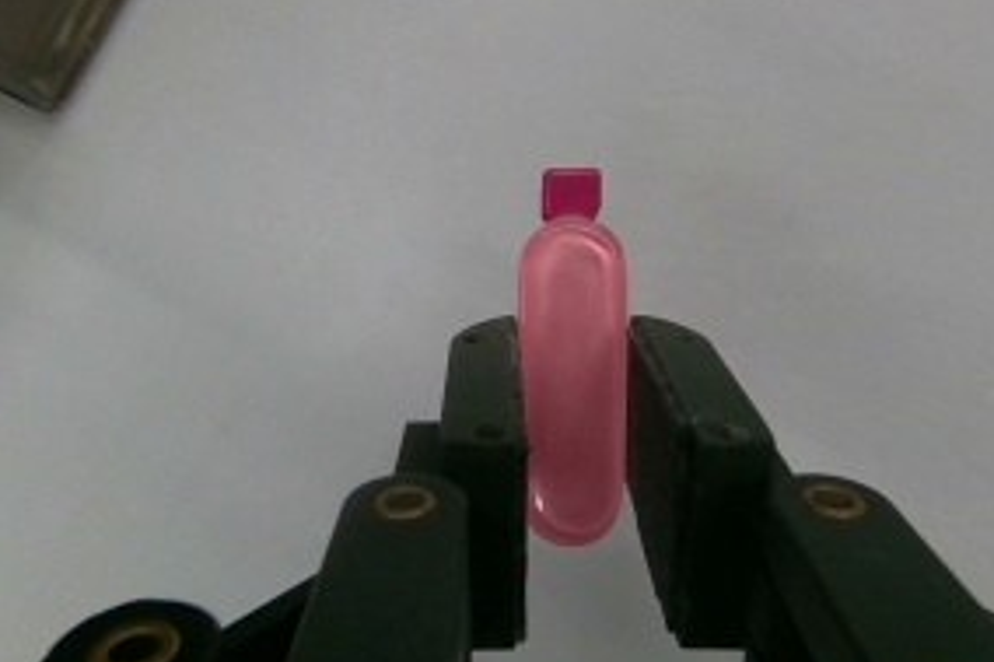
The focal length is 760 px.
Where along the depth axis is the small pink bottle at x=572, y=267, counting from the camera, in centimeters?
9.3 cm
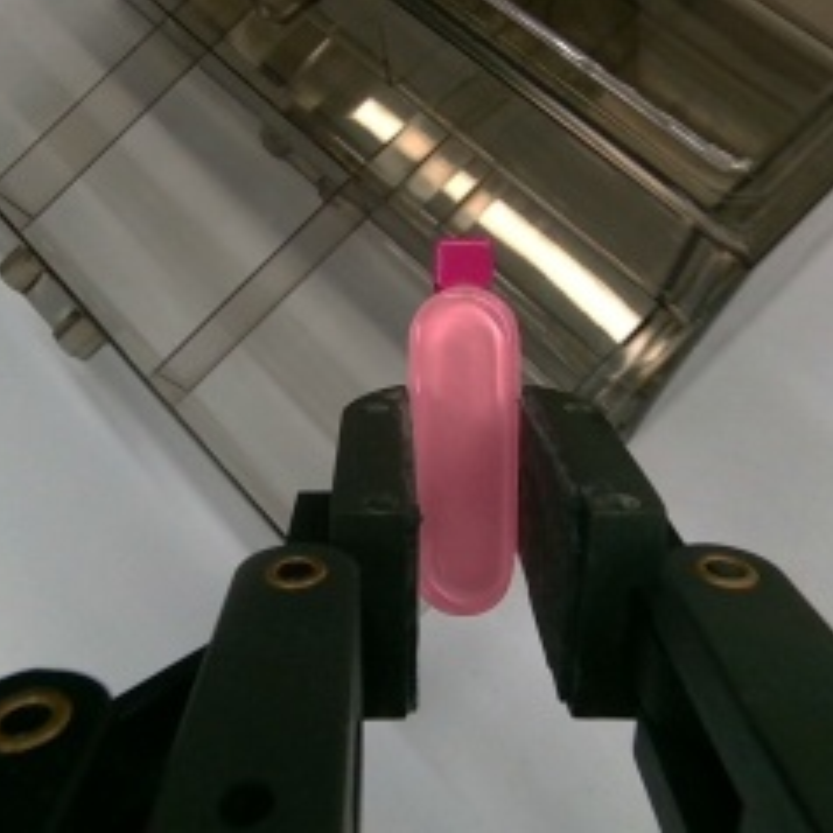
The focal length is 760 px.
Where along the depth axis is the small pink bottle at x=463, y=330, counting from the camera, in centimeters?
9.3 cm
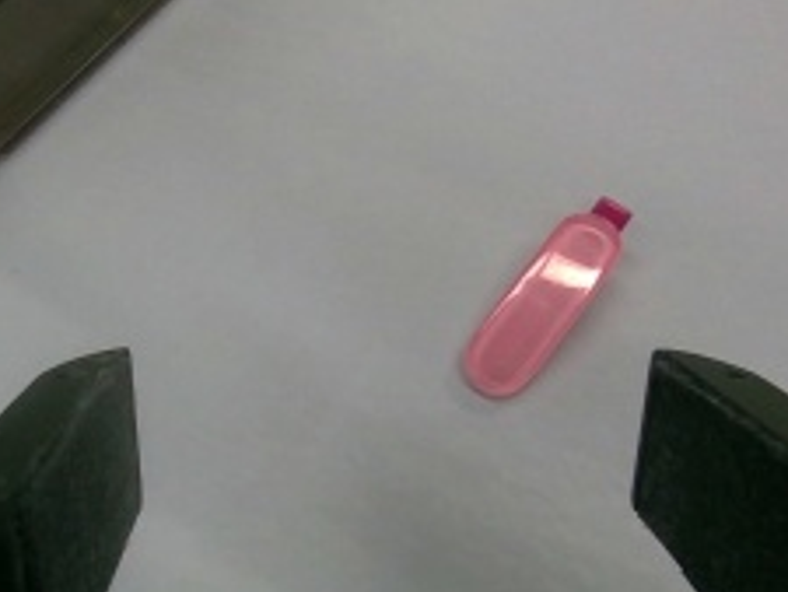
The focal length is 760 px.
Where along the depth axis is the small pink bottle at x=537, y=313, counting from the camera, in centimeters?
16.3 cm
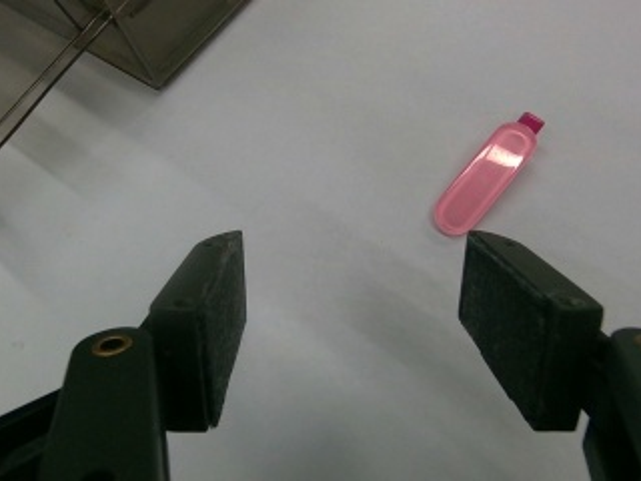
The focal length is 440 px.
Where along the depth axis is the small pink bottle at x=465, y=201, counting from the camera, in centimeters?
15.0 cm
